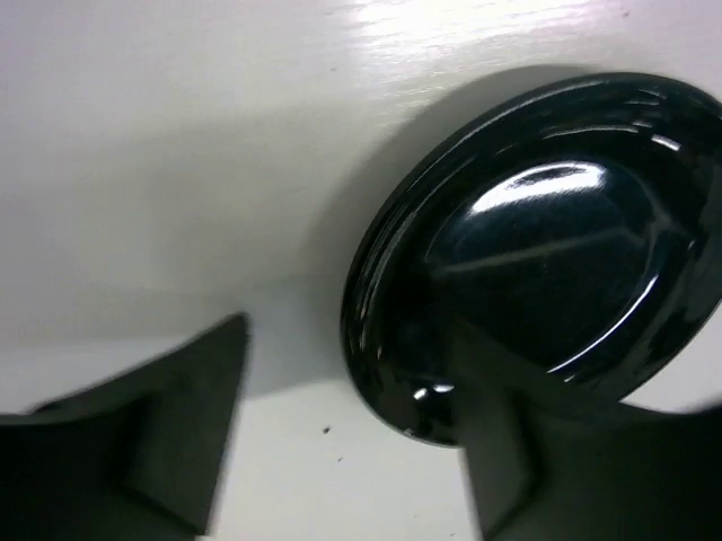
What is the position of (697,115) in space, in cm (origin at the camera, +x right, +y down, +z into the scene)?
(10.0, -4.7, 13.1)

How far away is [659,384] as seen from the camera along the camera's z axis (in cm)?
22.4

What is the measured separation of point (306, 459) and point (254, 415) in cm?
3.8

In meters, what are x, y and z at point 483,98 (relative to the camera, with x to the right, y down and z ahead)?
(0.034, -0.050, 0.127)

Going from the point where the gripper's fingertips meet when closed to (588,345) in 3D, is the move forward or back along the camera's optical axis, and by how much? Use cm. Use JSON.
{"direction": "forward", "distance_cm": 3.0}

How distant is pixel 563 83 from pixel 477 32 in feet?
0.096

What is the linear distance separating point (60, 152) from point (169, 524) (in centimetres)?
9.4

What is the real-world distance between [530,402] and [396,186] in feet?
0.260

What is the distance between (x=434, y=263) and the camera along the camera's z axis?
0.484ft

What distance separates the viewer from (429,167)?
128mm

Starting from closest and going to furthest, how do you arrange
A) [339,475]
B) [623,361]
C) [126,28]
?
1. [126,28]
2. [623,361]
3. [339,475]

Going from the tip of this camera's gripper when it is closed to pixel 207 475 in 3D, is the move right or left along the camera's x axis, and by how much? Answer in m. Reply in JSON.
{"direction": "left", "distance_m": 0.034}

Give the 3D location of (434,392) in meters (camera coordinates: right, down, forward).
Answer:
(0.027, 0.048, 0.173)

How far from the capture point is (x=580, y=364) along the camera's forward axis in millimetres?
180

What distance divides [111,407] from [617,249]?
0.530 feet

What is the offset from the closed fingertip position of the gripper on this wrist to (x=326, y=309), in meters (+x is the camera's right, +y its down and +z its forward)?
(-0.007, -0.005, 0.006)

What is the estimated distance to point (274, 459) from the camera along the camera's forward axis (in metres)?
0.192

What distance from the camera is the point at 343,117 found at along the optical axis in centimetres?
12.2

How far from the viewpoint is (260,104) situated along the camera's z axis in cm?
11.6

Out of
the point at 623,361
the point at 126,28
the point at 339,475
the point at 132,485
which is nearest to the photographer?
the point at 132,485

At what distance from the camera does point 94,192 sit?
11.9 centimetres

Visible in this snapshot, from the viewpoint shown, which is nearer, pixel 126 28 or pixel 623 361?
pixel 126 28

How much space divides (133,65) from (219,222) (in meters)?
0.045

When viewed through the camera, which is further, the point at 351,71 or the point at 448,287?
the point at 448,287

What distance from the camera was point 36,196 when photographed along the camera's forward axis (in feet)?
0.381

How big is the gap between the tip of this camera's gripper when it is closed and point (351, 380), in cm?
3.7

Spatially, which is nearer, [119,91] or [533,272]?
[119,91]
